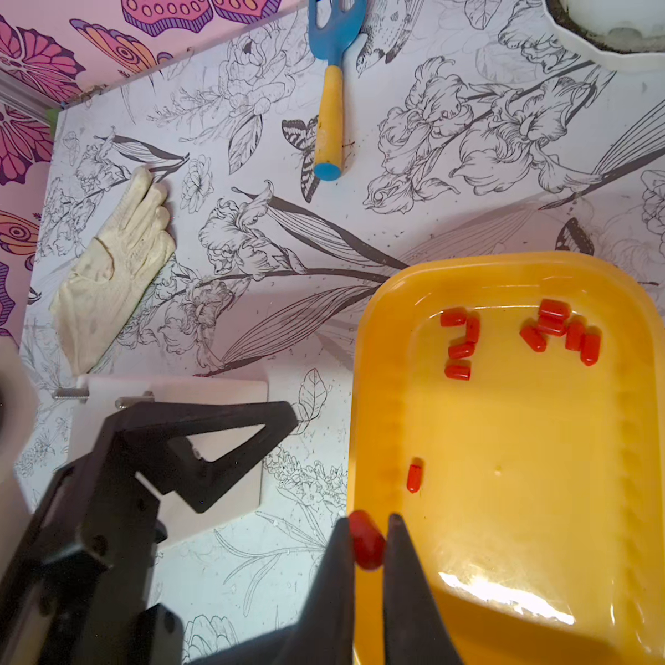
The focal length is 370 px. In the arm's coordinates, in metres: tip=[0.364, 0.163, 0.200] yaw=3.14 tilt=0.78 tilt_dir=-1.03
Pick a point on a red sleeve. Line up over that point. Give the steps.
Red sleeve: at (366, 542)
Going straight down, the gripper lands at: (491, 453)
Gap right in the image ≈ 0.004 m
Gap up in the image ≈ 0.003 m
Image right, in the arm's axes = (cos(yaw), sin(yaw)) = (cos(3.14), sin(3.14)) = (-1.000, 0.002)
Image up, in the arm's axes = (-sin(yaw), cos(yaw)) = (-0.002, -1.000)
Move = gap right × image right + gap up × image up = 0.004 × (-1.000, 0.002) + 0.003 × (-0.002, -1.000) = (-0.004, -0.003) m
New position = tip + move = (0.364, 0.163) + (-0.004, -0.003) = (0.360, 0.160) m
Distance to move = √((-0.004)² + (-0.003)²) = 0.005 m
Lined up already (within 0.02 m)? 0.005 < 0.02, so yes
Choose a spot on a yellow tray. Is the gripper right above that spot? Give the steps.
Yellow tray: at (654, 403)
Going straight down, the gripper lands at: (491, 453)
Gap right in the image ≈ 0.085 m
Gap up in the image ≈ 0.033 m
Image right, in the arm's axes = (cos(yaw), sin(yaw)) = (cos(3.14), sin(3.14)) = (-1.000, 0.002)
Image up, in the arm's axes = (-sin(yaw), cos(yaw)) = (-0.002, -1.000)
Move = gap right × image right + gap up × image up = 0.085 × (-1.000, 0.002) + 0.033 × (-0.002, -1.000) = (-0.085, -0.033) m
New position = tip + move = (0.364, 0.163) + (-0.085, -0.033) = (0.279, 0.130) m
Distance to move = √((-0.085)² + (-0.033)²) = 0.091 m
Lined up (within 0.02 m)? 0.091 ≥ 0.02, so no
